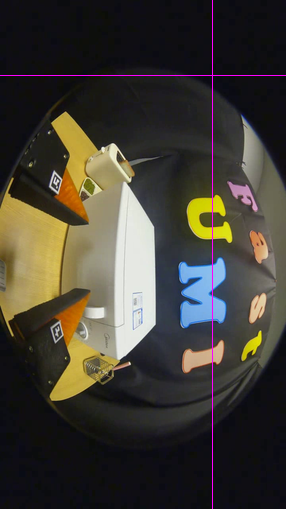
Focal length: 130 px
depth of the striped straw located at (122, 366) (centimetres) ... 36
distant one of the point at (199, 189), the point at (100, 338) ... point at (199, 189)
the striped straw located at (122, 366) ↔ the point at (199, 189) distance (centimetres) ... 105
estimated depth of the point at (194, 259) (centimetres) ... 61
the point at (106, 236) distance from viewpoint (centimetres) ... 25
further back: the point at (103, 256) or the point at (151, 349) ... point at (151, 349)
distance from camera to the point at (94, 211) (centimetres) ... 29
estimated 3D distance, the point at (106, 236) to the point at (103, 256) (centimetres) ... 4
